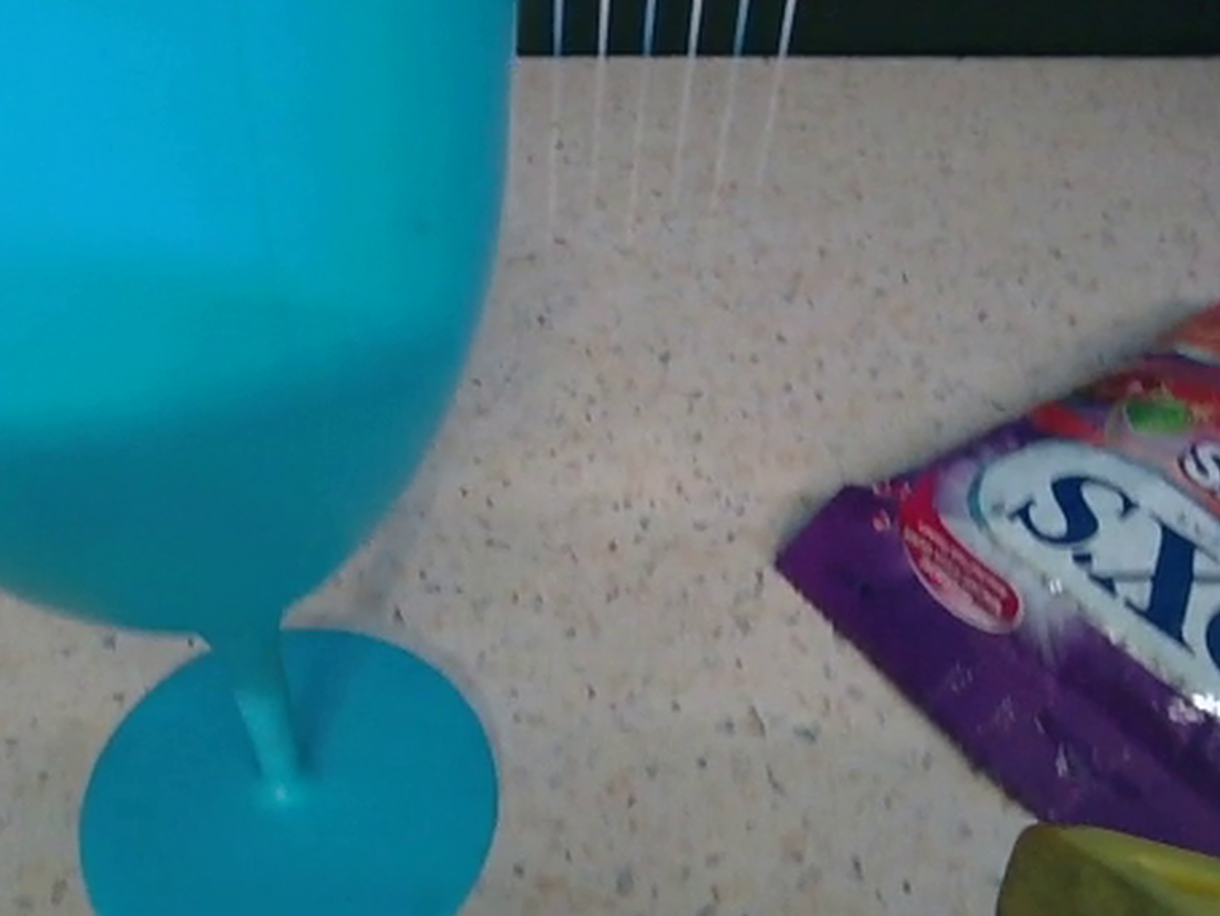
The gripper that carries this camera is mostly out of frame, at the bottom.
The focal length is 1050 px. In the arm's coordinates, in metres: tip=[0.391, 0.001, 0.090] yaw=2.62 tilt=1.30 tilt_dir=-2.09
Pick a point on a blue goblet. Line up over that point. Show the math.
Blue goblet: at (135, 229)
Going straight down, the gripper lands: below the picture
Offset right in the picture ≈ -0.021 m
Offset up in the picture ≈ 0.016 m
Picture right, in the arm's axes = (cos(yaw), sin(yaw)) = (cos(2.62), sin(2.62)) = (-0.867, 0.498)
Picture up, in the arm's axes = (-sin(yaw), cos(yaw)) = (-0.498, -0.867)
Move = offset right × picture right + offset up × picture up = -0.021 × (-0.867, 0.498) + 0.016 × (-0.498, -0.867) = (0.010, -0.024) m
Goal = tip + move = (0.391, 0.001) + (0.010, -0.024) = (0.401, -0.023) m
Distance to move = √(0.010² + (-0.024)²) = 0.026 m
Lined up to begin with (within 0.02 m)? 0.026 ≥ 0.02, so no
